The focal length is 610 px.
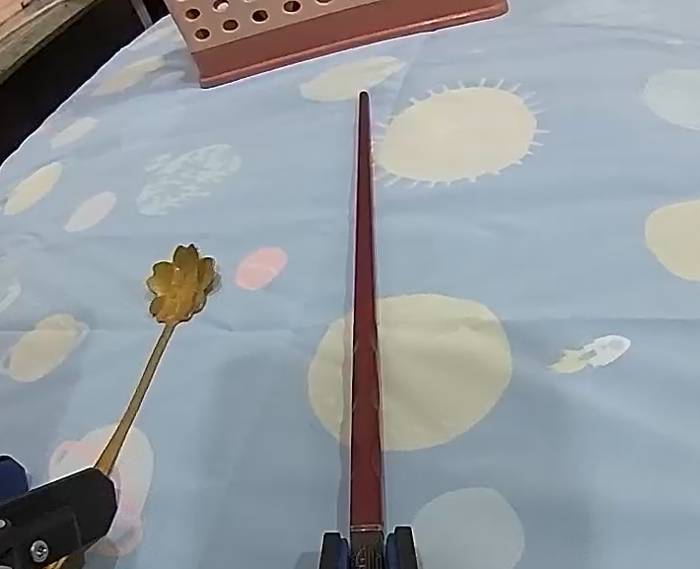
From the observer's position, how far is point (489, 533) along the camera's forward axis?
11.6 cm

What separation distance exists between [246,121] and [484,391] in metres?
0.198

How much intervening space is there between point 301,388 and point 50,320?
0.128 m

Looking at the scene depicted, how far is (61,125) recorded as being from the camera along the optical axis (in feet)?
1.331

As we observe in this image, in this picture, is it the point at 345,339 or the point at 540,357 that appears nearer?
the point at 540,357

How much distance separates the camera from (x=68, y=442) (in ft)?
0.573

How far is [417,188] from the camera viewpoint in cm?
20.6

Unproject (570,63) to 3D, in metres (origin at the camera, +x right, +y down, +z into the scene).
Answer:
(0.092, -0.099, 0.240)

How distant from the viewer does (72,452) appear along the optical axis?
6.74 inches

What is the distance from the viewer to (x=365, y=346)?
0.159m

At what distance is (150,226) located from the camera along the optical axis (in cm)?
24.9

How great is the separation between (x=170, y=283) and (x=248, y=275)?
1.07 inches

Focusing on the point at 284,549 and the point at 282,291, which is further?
the point at 282,291

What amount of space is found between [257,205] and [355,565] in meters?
0.150

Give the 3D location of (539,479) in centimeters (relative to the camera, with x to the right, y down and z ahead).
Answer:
(4.1, 4.1, 12.1)

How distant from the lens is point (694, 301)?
140mm

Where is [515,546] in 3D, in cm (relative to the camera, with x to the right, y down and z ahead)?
(3.4, 5.2, 11.2)

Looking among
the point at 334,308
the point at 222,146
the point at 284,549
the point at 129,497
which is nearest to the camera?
the point at 284,549

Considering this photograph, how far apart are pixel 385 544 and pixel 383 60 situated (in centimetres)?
24.6

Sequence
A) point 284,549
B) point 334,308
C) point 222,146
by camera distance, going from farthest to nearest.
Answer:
1. point 222,146
2. point 334,308
3. point 284,549

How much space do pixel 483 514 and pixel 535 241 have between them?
0.085 meters

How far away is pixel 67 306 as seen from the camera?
229 millimetres
